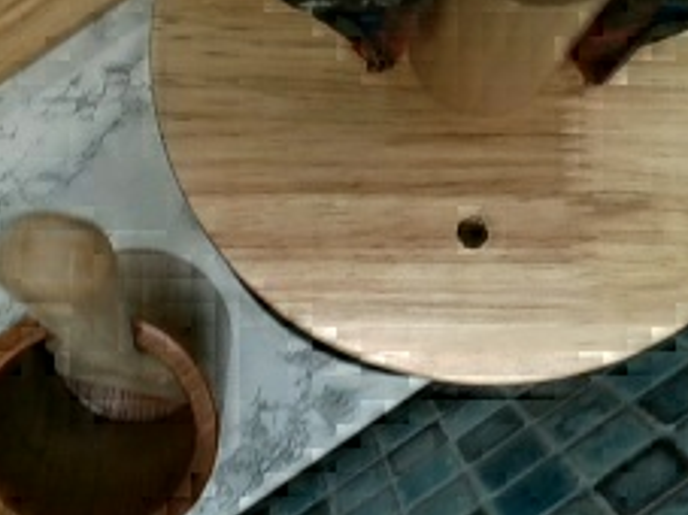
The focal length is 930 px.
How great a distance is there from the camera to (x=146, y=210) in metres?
0.46

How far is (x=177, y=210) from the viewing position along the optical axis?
456mm

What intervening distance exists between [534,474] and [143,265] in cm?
19.4

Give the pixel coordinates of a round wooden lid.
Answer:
(483,192)

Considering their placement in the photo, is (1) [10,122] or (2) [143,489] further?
(1) [10,122]

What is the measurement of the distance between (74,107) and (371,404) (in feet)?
0.68

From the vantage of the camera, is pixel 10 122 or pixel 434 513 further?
pixel 10 122

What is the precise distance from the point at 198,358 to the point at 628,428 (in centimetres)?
16.2

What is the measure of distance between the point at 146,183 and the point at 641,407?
0.25 m

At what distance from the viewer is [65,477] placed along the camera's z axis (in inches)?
14.40

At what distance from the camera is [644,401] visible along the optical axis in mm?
365

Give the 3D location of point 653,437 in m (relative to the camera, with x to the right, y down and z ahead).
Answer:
(0.110, 0.064, 0.341)

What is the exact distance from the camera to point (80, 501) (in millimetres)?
351

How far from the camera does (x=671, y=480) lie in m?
0.32

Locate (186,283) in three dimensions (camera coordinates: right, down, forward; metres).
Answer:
(-0.073, 0.012, 0.429)

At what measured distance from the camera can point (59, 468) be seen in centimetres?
37.1

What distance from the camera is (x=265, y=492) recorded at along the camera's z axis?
483 mm

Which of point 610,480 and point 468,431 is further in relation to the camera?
point 468,431
